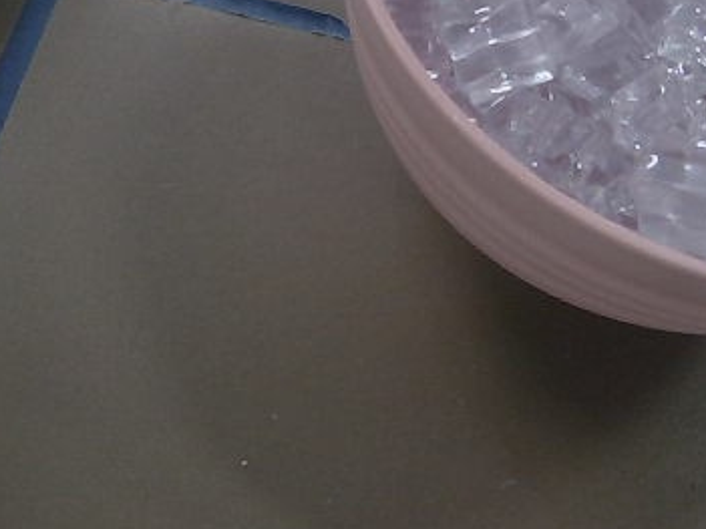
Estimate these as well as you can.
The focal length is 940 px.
Input: So how far away from us is the point at (540, 489) in this picture? Report lengths in millimetres. No need to be exact.
Output: 263 mm
Input: So how far away from us is the point at (536, 242) in this picture? Report lengths in millimetres. No need to be exact.
Output: 209 mm
Input: So how far away from us is the point at (344, 236) in this picture? Report lengths in millimetres. No need to be exact.
Output: 286 mm
Input: So how far away from us is the point at (250, 220) in this picture? Report lengths in millimetres. No need to be exact.
Output: 283 mm
